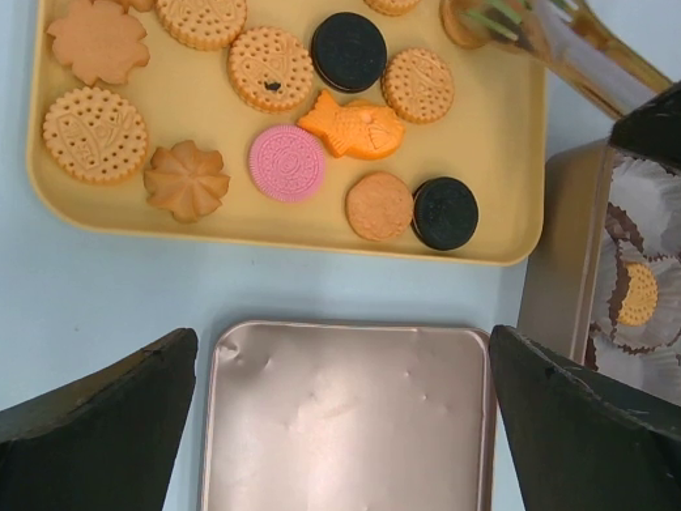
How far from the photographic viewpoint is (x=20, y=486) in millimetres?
69

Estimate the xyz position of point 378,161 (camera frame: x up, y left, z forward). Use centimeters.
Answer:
(5.8, -2.3, 31.7)

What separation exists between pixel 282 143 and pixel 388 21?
0.362 ft

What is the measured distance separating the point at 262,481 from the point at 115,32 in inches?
9.76

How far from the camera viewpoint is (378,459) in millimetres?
306

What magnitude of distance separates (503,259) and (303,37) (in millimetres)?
188

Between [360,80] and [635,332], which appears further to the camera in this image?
[635,332]

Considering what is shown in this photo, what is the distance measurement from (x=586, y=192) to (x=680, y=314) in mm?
139

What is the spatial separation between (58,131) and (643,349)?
1.291ft

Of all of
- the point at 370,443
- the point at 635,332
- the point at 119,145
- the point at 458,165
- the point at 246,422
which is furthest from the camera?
the point at 635,332

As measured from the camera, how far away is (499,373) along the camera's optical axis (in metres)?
0.14

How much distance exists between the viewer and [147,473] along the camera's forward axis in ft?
0.36

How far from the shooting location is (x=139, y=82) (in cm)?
27.2

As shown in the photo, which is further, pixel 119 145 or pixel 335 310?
pixel 335 310

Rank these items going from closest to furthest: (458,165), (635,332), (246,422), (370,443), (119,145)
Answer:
(119,145), (246,422), (370,443), (458,165), (635,332)

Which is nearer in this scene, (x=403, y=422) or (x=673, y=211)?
(x=403, y=422)

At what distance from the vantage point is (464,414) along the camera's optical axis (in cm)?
32.9

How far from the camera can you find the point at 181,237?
0.26 metres

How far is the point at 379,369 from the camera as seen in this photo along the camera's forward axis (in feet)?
1.02

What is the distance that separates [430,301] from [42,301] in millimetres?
219

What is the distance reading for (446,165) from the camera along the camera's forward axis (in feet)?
1.10

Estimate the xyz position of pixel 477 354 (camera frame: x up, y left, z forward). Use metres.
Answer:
(-0.066, -0.091, 0.335)

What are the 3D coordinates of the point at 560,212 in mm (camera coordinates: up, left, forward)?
(29, -148, 342)
